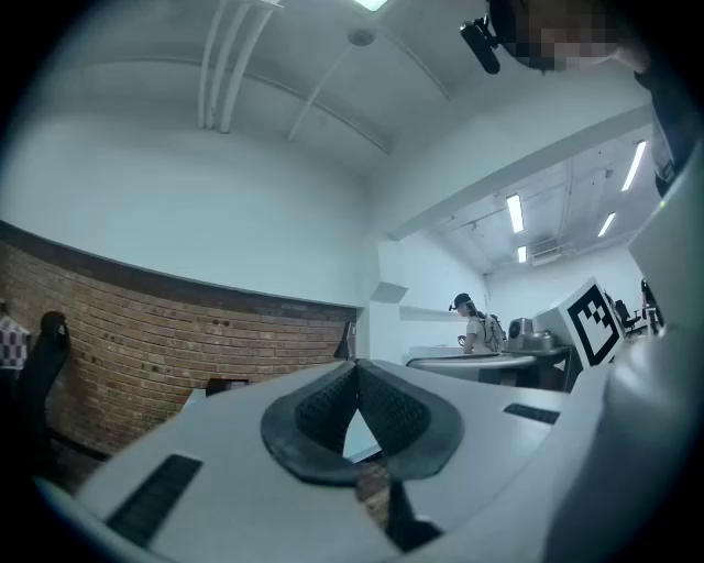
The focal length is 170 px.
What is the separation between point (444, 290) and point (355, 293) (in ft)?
6.248

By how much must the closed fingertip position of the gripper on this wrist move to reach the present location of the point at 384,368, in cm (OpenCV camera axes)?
(1.1, 0.4, -1.3)

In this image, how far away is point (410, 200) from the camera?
4.567 ft

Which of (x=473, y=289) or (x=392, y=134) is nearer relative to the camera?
(x=392, y=134)

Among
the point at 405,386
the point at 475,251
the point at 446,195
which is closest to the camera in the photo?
the point at 405,386

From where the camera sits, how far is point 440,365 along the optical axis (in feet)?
0.393

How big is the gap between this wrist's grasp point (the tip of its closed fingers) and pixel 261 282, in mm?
1085

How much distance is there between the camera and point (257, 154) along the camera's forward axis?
1.169 metres

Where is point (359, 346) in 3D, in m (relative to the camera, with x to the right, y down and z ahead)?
(0.045, 0.605, 1.421)

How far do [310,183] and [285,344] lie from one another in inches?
57.39

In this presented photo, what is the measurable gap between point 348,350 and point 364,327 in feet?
1.258

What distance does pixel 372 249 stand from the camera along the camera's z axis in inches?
60.04

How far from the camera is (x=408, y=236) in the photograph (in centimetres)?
230.1

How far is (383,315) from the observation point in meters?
1.512

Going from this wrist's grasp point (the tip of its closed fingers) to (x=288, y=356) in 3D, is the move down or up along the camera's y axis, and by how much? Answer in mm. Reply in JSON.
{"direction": "down", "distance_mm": 514}

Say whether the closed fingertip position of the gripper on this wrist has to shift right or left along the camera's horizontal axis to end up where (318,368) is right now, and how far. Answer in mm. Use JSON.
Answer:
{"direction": "left", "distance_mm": 31}

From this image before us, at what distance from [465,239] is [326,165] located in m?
3.191

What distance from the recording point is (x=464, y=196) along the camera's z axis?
3.512 ft

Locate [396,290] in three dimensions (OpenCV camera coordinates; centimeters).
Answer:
(39.7, 10.8, 152.5)

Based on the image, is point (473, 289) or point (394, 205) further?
point (473, 289)

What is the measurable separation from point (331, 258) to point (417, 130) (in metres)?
1.735

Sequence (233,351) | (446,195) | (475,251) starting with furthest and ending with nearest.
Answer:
1. (475,251)
2. (446,195)
3. (233,351)

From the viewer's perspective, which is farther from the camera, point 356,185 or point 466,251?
point 466,251

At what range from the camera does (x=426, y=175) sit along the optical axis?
1.282 m

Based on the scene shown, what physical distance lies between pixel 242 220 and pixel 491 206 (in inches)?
135.12

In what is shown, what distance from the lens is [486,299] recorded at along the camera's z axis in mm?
4577

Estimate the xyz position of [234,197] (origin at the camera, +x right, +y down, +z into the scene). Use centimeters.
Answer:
(-87.2, -60.1, 99.3)
